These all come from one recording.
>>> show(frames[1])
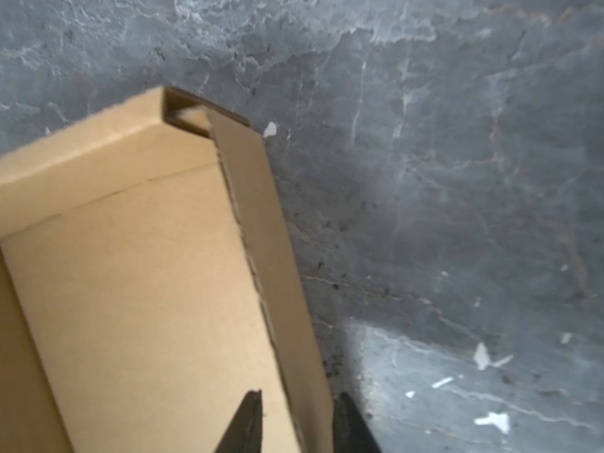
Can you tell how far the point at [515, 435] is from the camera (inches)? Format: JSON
{"estimate_in": 4.3}
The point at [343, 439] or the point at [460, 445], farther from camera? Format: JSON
{"estimate": "point at [460, 445]"}
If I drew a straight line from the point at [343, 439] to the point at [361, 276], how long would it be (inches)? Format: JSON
{"estimate_in": 2.1}
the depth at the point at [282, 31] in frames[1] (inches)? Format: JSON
{"estimate_in": 4.3}
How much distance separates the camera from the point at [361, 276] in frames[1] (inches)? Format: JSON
{"estimate_in": 4.5}
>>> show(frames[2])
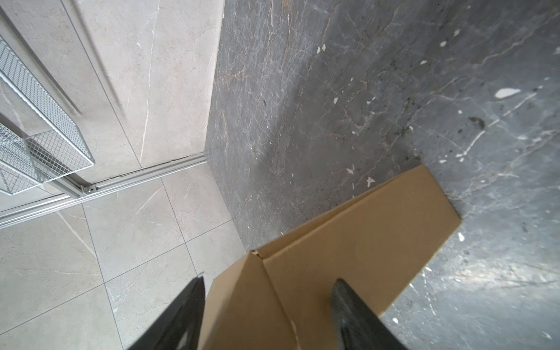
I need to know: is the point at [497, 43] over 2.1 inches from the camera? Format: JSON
{"estimate": true}
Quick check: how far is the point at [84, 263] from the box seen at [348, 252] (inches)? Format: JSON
{"estimate_in": 32.1}
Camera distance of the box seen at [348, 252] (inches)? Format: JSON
{"estimate_in": 4.5}
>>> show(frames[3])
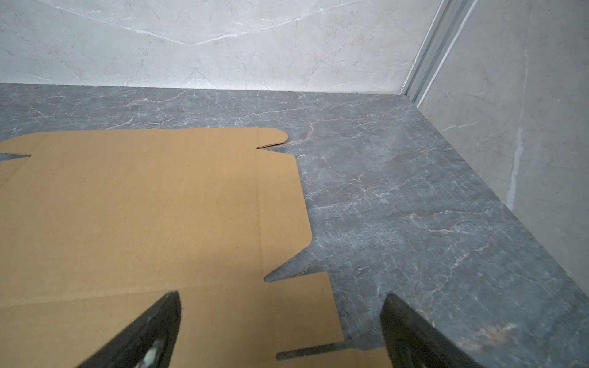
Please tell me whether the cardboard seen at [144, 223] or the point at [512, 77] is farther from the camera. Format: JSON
{"estimate": "point at [512, 77]"}
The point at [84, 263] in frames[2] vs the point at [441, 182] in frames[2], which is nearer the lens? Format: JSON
{"estimate": "point at [441, 182] in frames[2]"}
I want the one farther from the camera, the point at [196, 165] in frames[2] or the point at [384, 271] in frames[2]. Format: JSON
{"estimate": "point at [196, 165] in frames[2]"}
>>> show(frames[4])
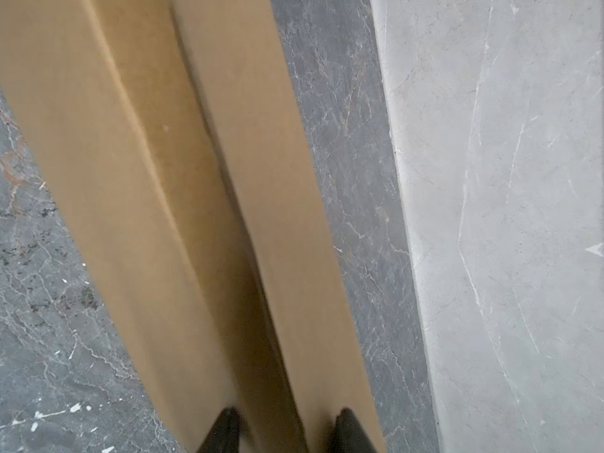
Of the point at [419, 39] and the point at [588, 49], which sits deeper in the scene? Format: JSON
{"estimate": "point at [419, 39]"}
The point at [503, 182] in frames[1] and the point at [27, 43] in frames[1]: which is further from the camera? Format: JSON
{"estimate": "point at [27, 43] in frames[1]"}
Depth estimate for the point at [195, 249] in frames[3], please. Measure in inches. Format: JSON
{"estimate_in": 7.3}
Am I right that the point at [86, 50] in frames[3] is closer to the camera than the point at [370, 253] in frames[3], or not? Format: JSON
{"estimate": false}
